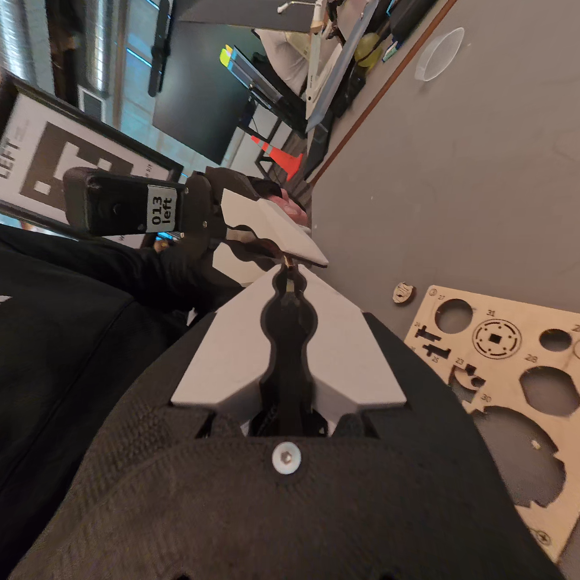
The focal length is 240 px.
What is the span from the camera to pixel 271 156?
3.28 metres

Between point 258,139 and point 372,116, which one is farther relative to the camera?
point 258,139

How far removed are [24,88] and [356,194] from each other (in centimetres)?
64.2

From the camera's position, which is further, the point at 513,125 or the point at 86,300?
the point at 86,300

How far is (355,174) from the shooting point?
33.5 cm

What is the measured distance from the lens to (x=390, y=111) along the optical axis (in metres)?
0.32

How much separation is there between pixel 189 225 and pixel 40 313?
166mm

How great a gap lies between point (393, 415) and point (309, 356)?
0.03m

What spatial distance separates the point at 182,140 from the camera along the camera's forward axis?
132.23 inches

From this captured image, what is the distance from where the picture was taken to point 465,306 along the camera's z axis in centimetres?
14.6

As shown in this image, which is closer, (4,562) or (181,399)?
(181,399)

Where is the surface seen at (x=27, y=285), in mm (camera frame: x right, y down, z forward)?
(-265, -4, 245)

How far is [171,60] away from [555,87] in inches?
152.74

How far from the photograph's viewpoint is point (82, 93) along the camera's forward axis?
351.8cm

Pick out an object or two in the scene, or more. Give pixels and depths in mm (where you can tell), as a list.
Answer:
- orange traffic cone (282, 157): 3246 mm
- clear plastic cup (439, 53)

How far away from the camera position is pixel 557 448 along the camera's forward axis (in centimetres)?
9.6

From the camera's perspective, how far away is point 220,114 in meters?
3.09

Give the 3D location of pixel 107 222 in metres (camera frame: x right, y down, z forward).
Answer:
(-0.130, -0.049, 0.174)
